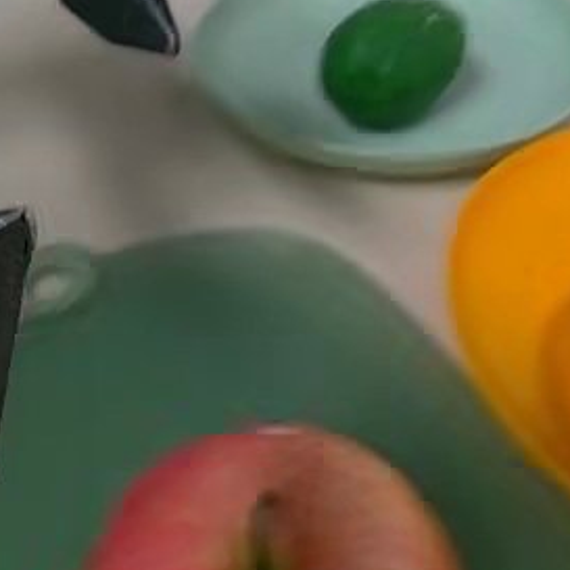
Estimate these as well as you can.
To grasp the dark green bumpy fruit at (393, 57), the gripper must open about 6.5 cm.
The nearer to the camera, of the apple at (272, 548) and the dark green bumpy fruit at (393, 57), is the apple.
